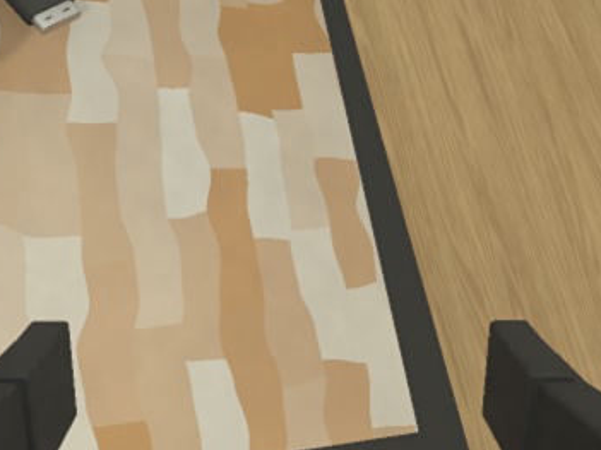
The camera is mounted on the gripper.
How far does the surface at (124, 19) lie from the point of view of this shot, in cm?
It's 42.1 centimetres away.
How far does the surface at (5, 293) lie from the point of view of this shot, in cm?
It's 33.3 centimetres away.
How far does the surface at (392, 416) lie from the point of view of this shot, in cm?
It's 38.6 centimetres away.
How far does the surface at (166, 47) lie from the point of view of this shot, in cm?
It's 42.5 centimetres away.
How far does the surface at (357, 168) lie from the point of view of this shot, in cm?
It's 44.4 centimetres away.
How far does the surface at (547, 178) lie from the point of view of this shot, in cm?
It's 150.5 centimetres away.
